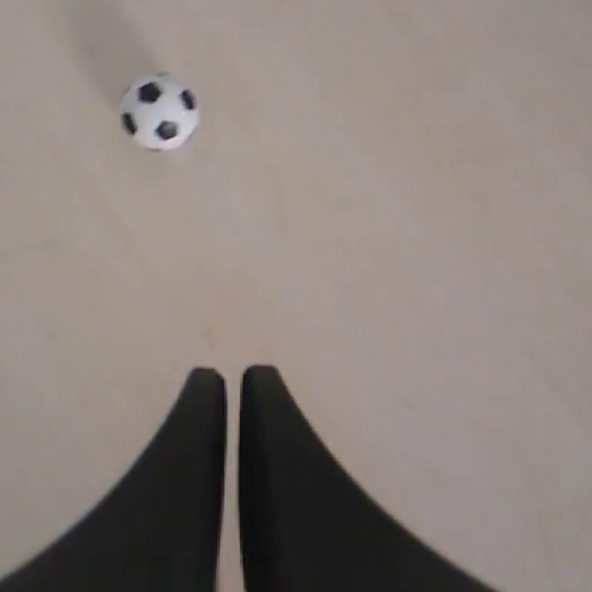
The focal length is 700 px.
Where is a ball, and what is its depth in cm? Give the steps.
Position in the image: (159, 110)
Endpoints: (119, 111), (199, 111)
Apparent size = 199 - 119 = 80 px
Physical size ≈ 3.5 cm
Distance from the camera = focal length × physical size / apparent size = 700 × 3.5 / 80 = 30.6 cm
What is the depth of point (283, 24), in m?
0.347
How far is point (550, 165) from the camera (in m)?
0.323
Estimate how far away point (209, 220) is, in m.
0.319
